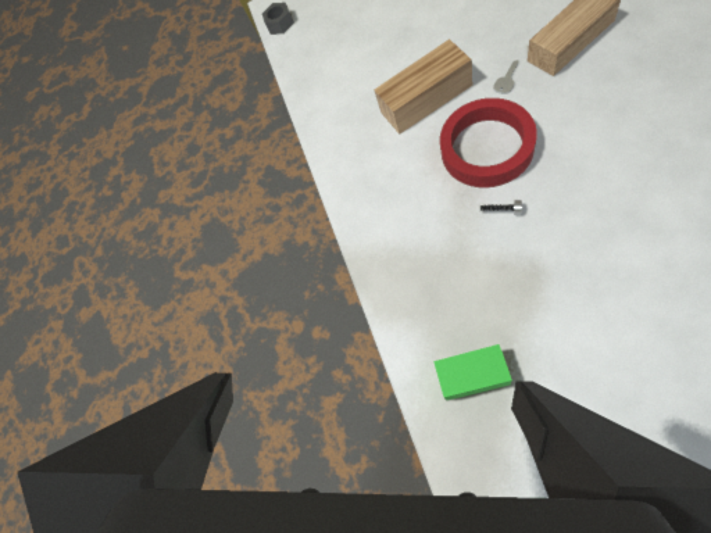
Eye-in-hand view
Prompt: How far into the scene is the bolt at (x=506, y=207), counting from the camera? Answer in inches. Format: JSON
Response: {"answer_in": 19}

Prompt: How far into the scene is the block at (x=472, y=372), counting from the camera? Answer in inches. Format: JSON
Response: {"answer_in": 16}

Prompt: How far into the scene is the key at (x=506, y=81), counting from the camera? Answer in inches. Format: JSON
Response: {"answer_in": 21}

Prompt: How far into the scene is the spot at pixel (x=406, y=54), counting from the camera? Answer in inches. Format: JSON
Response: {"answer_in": 23}

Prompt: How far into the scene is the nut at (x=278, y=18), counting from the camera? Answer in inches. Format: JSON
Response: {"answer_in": 26}

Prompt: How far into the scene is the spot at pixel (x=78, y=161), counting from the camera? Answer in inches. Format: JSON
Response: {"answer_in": 63}

